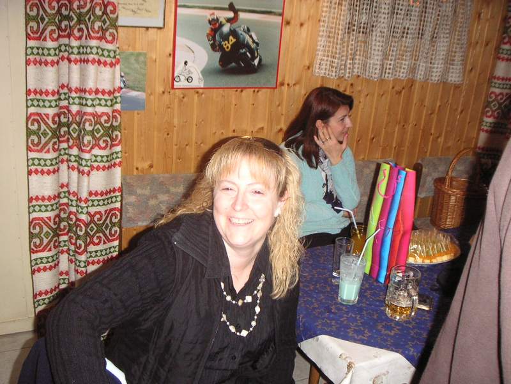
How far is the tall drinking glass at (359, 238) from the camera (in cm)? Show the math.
Edge pixels: (359, 223), (358, 254)
Actual size ≈ 11.0 cm
Size in the image = √((359 - 358)² + (254 - 223)²) = 31 px
Focal length ≈ 560 px
Distance from the camera = focal length × actual size / size in the image = 560 × 11.0 / 31 = 198.7 cm
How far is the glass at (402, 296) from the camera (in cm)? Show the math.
Edge pixels: (405, 265), (399, 321)
Actual size ≈ 16.1 cm
Size in the image = √((405 - 399)² + (321 - 265)²) = 56 px
Distance from the camera = focal length × actual size / size in the image = 560 × 16.1 / 56 = 161.0 cm
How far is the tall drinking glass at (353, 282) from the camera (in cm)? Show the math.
Edge pixels: (353, 254), (348, 304)
Actual size ≈ 15.0 cm
Size in the image = √((353 - 348)² + (304 - 254)²) = 50 px
Distance from the camera = focal length × actual size / size in the image = 560 × 15.0 / 50 = 168.0 cm
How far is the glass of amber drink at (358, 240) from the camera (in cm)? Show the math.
Edge pixels: (359, 223), (358, 254)
Actual size ≈ 11.0 cm
Size in the image = √((359 - 358)² + (254 - 223)²) = 31 px
Distance from the camera = focal length × actual size / size in the image = 560 × 11.0 / 31 = 198.7 cm
